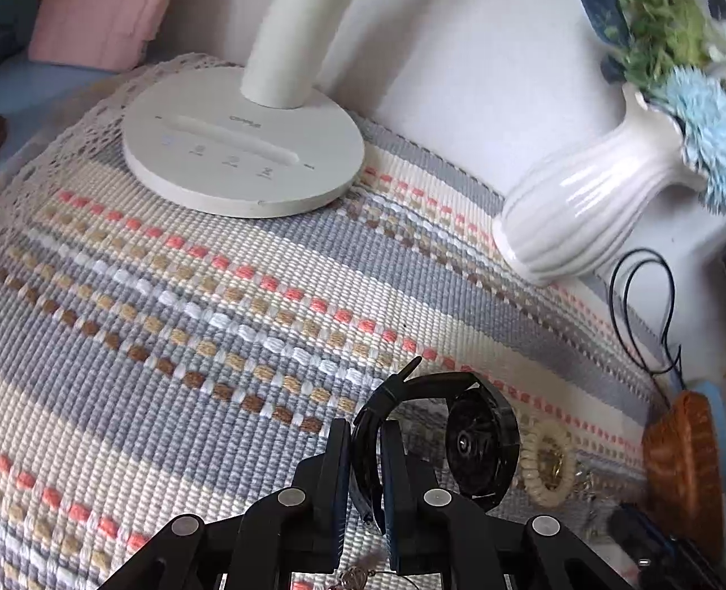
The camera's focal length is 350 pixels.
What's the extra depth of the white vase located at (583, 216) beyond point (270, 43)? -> 1.1in
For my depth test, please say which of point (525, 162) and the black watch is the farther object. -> point (525, 162)
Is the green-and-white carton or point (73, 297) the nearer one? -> not visible
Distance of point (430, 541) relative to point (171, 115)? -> 9.0in
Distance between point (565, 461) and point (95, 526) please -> 10.0in
